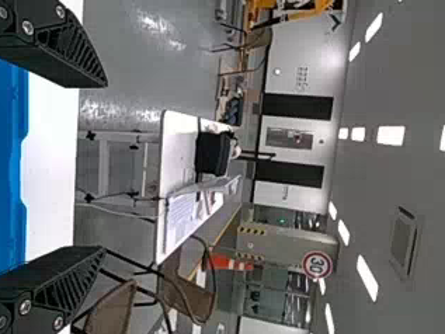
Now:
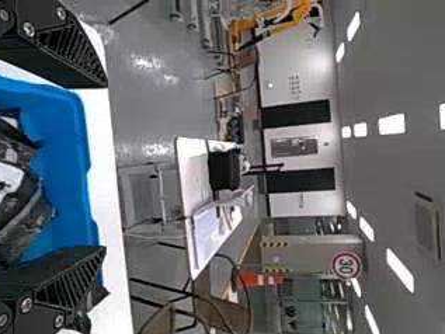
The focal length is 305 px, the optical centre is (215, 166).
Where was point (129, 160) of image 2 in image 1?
[115, 124]
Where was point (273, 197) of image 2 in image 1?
[258, 184]
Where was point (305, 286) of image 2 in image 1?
[273, 275]
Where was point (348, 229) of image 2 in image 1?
[326, 228]
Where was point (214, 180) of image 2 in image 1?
[199, 162]
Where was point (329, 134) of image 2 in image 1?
[326, 132]
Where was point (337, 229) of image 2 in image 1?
[315, 226]
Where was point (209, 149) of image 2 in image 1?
[201, 128]
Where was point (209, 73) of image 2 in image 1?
[218, 47]
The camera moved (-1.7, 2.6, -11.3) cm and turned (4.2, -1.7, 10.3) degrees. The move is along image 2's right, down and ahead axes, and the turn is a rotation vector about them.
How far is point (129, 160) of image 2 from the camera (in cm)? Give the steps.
Same point in image 1: (115, 124)
Lens distortion: small
Corrected for the turn = (115, 124) rotated by (-4.2, 1.7, -10.3) degrees = (122, 164)
Shift in x = 122 − 129 = -7 px, too small to triangulate
Estimated depth ≈ 232.5 cm
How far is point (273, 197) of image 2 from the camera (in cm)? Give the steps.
Same point in image 1: (258, 184)
Lens distortion: small
Corrected for the turn = (258, 184) rotated by (-4.2, 1.7, -10.3) degrees = (272, 198)
Shift in x = 272 − 273 = -1 px, too small to triangulate
Estimated depth ≈ 861.6 cm
